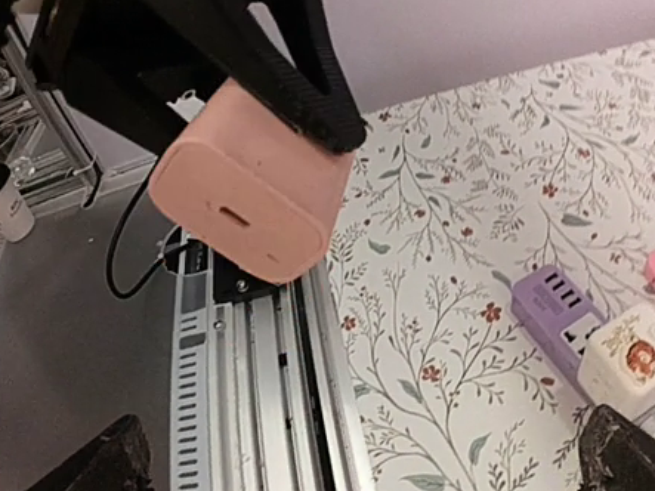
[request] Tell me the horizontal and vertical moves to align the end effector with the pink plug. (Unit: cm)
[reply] 2.3 cm left, then 4.0 cm up
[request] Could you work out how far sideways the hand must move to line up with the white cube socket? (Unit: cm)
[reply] 17.4 cm right
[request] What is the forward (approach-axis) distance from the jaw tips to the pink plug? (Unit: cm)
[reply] 3.2 cm
